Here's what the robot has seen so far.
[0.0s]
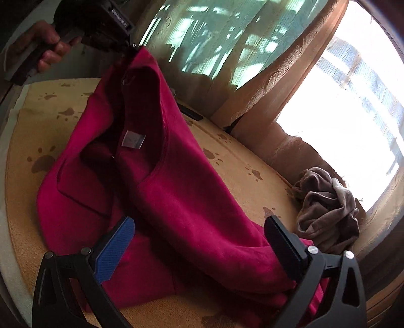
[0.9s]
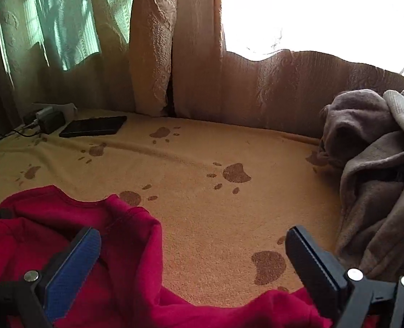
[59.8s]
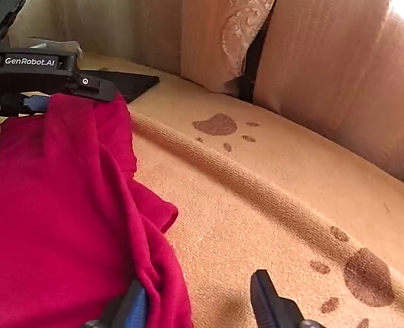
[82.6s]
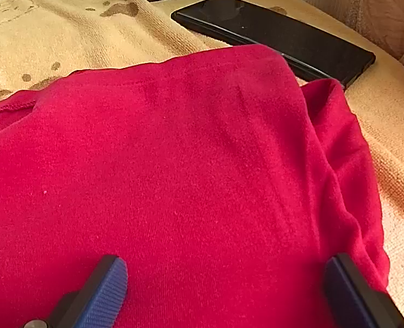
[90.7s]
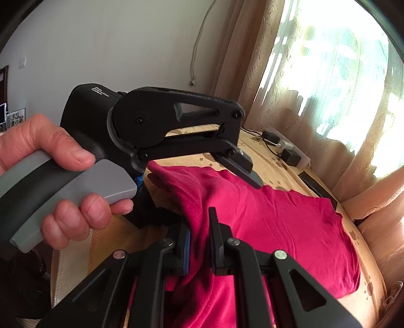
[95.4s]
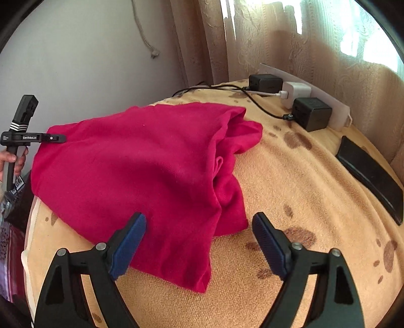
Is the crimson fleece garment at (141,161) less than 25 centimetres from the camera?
Yes.
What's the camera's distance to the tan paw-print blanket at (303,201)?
About 12.2 centimetres.
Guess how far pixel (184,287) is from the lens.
About 9.1 centimetres.
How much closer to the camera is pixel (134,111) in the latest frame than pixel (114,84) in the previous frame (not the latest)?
62.8 centimetres.
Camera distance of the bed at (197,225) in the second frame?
About 26.2 centimetres.
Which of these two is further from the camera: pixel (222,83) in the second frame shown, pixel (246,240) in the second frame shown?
Pixel (222,83) in the second frame shown.
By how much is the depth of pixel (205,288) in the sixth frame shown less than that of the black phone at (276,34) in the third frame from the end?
16.0 centimetres.
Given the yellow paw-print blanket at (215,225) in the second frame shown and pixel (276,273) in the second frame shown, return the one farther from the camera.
The yellow paw-print blanket at (215,225) in the second frame shown.
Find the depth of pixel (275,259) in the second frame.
About 21.8 centimetres.
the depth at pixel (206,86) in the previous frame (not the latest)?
About 101.3 centimetres.
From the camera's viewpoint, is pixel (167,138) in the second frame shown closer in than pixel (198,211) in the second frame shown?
No.
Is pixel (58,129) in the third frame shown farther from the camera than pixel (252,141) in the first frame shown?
No.
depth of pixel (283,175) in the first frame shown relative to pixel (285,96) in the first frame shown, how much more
About 11.2 centimetres.
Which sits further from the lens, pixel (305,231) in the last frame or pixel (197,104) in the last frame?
Pixel (197,104) in the last frame.
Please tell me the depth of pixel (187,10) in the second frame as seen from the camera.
About 31.0 centimetres.
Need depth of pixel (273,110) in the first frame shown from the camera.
About 46.2 centimetres.
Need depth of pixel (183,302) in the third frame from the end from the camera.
About 11.0 centimetres.
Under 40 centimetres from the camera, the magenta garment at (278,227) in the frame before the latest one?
Yes.
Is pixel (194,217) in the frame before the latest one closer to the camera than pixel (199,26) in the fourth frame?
Yes.
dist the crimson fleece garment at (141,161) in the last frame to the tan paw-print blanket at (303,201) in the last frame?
About 16.5 centimetres.
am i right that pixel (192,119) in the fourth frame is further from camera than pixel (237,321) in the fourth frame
Yes.
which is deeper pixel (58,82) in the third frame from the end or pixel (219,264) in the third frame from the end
Pixel (58,82) in the third frame from the end.
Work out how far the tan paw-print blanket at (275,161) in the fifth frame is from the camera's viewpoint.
About 44.0 centimetres.
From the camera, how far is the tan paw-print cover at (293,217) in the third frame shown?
About 15.9 centimetres.
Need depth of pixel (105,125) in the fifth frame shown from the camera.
About 7.8 centimetres.
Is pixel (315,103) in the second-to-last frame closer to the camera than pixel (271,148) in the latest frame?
No.
